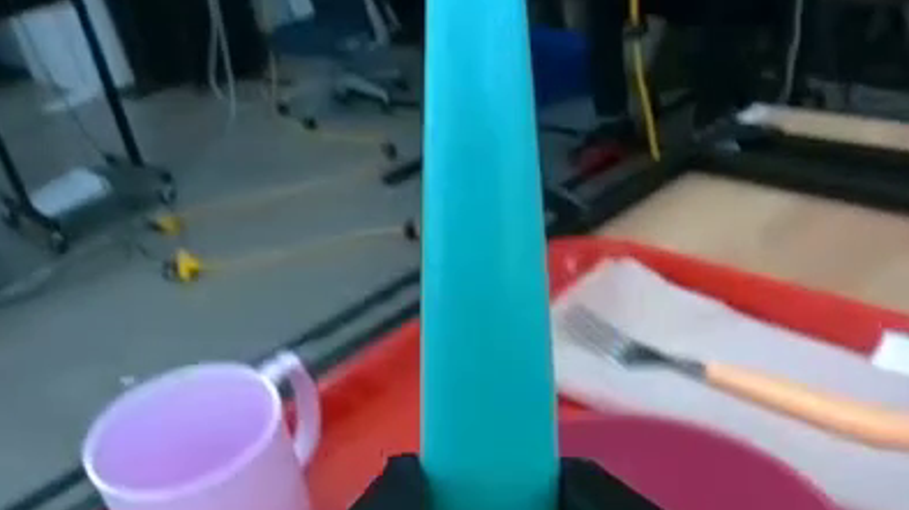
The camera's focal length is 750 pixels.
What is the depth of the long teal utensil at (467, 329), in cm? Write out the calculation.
True span ≈ 1.7 cm
Opposite edges: (423, 330), (548, 329)
Span in the image = √((548 − 423)² + (330 − 329)²) = 125 px
Distance = focal length × true span / span in the image = 750 × 1.7 / 125 = 10.2 cm
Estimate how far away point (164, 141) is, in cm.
412.1
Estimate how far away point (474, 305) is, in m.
0.10
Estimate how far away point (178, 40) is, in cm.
456.8
